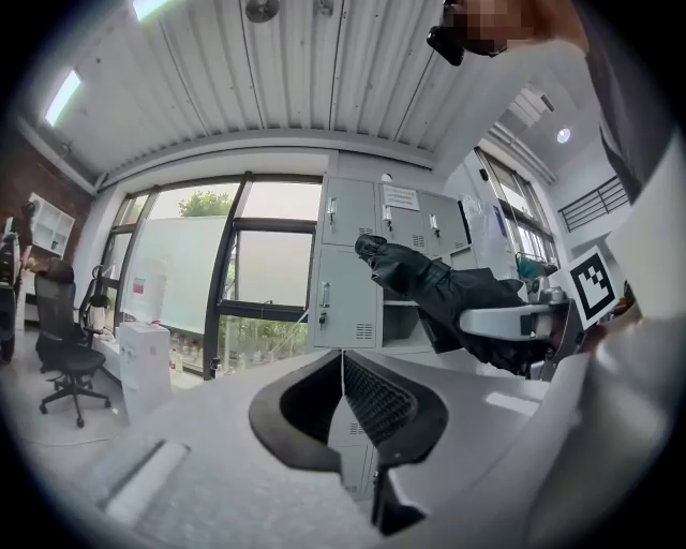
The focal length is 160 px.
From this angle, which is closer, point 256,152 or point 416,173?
point 256,152

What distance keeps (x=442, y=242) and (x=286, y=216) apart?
147.8 cm

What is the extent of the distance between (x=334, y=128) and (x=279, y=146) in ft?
2.12

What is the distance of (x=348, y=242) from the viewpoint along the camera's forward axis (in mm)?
754

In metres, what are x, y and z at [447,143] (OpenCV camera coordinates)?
(1.191, -1.472, 1.357)

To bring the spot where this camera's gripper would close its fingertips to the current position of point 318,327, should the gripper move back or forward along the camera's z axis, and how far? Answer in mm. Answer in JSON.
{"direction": "forward", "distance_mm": 530}

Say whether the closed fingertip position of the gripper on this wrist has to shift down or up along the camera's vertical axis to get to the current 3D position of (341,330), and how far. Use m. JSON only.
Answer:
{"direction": "down", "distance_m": 0.191}

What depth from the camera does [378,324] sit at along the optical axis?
0.68 metres

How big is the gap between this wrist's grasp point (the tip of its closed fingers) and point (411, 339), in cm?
93.8

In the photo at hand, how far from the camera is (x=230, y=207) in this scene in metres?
1.48

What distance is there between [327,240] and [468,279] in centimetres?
64.2

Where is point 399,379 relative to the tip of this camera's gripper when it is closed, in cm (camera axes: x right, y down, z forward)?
(1.8, -0.4, -4.5)

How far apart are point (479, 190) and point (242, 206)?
3.11m

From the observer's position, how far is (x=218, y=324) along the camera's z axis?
1.25 m

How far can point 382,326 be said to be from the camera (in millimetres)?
675

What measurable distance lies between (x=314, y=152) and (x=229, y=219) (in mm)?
1132

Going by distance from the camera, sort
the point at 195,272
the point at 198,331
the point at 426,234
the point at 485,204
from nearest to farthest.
the point at 426,234, the point at 485,204, the point at 198,331, the point at 195,272

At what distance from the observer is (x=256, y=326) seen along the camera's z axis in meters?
1.42

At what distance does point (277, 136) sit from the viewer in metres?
1.34

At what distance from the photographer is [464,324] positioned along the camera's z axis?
0.14 metres

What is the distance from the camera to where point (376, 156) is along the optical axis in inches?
63.00

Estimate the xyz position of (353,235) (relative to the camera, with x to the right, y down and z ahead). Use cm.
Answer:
(5.0, -17.8, 76.7)

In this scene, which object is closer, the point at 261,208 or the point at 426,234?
the point at 426,234

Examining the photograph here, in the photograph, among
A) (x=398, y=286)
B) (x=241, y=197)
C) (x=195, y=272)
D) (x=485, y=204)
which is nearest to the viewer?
(x=398, y=286)

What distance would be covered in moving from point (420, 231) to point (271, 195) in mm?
1648

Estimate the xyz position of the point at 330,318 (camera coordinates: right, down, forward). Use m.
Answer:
(-0.051, 0.195, 0.656)

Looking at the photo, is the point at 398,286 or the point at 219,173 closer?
the point at 398,286
